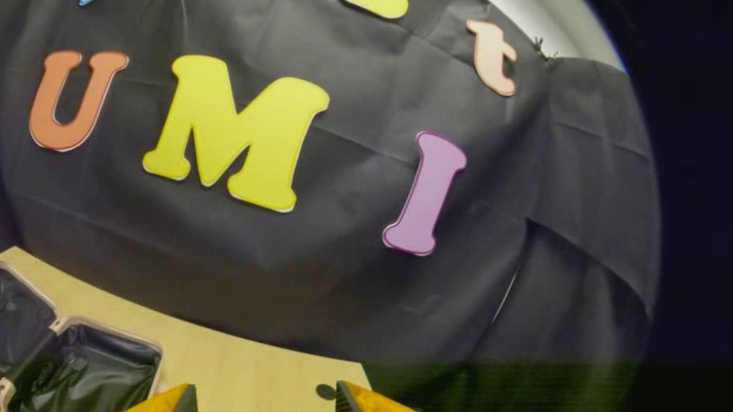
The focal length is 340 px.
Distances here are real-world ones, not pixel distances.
Report the point-to-point distance between pixel (x=438, y=58) and pixel (x=371, y=192). Tell me briefly.
Estimated: 44.1 centimeters.
What's the 3D distance pixel (x=438, y=273) to pixel (x=394, y=40)? Answer in a sentence.
My estimate is 67.1 centimeters.
How much is the distance from pixel (x=422, y=235) to pixel (x=353, y=95)? Tell me briefly.
About 40.1 centimeters.
Which of the two, pixel (x=438, y=273) or pixel (x=303, y=174), is further from the camera? Answer in a sentence.
Pixel (x=438, y=273) is deeper.
Tell me the distance from the camera to pixel (x=394, y=40). Answer in a sentence.
The camera is 74.6 centimeters from pixel (x=394, y=40).
How far away does pixel (x=422, y=235) sit from the point where this was shot? Answer in a sentence.
I'd say 82.4 centimeters.
Find the depth of pixel (x=353, y=95). Answer in a sentence.
I'd estimate 73.3 centimeters.
